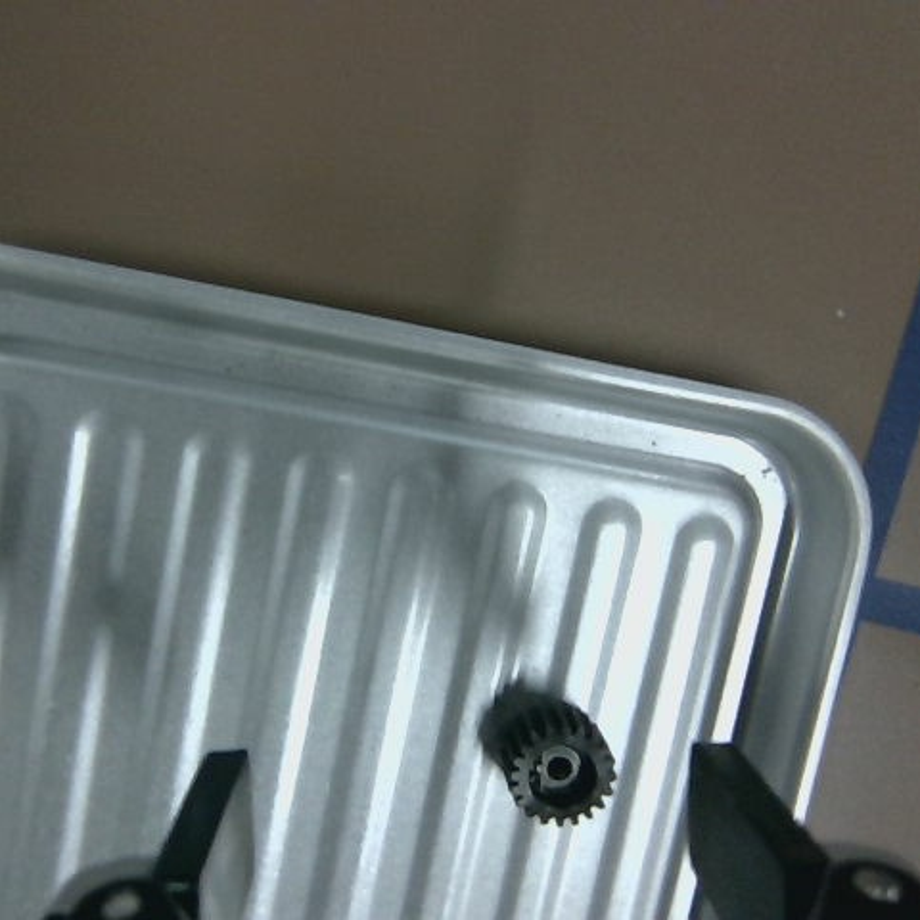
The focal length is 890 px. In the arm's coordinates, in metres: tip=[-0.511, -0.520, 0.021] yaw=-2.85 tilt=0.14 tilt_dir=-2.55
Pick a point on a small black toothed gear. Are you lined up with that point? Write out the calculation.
Small black toothed gear: at (552, 756)
Where the gripper would land: (442, 730)
Gap right in the image ≈ 0.021 m
Gap up in the image ≈ -0.003 m
Image right, in the arm's axes = (cos(yaw), sin(yaw)) = (cos(-2.85), sin(-2.85)) = (-0.958, -0.287)
Image up, in the arm's axes = (-sin(yaw), cos(yaw)) = (0.287, -0.958)
Move = gap right × image right + gap up × image up = 0.021 × (-0.958, -0.287) + (-0.003) × (0.287, -0.958) = (-0.021, -0.003) m
Target = tip + move = (-0.511, -0.520) + (-0.021, -0.003) = (-0.532, -0.523) m
Distance to move = √((-0.021)² + (-0.003)²) = 0.021 m
Lined up (within 0.02 m)? 0.021 ≥ 0.02, so no
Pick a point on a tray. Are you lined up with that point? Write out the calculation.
Tray: at (121, 526)
Where the gripper would land: (442, 730)
Gap right in the image ≈ -0.063 m
Gap up in the image ≈ 0.045 m
Image right, in the arm's axes = (cos(yaw), sin(yaw)) = (cos(-2.85), sin(-2.85)) = (-0.958, -0.287)
Image up, in the arm's axes = (-sin(yaw), cos(yaw)) = (0.287, -0.958)
Move = gap right × image right + gap up × image up = -0.063 × (-0.958, -0.287) + 0.045 × (0.287, -0.958) = (0.073, -0.025) m
Target = tip + move = (-0.511, -0.520) + (0.073, -0.025) = (-0.438, -0.545) m
Distance to move = √(0.073² + (-0.025)²) = 0.077 m
Lined up (within 0.02 m)? 0.077 ≥ 0.02, so no
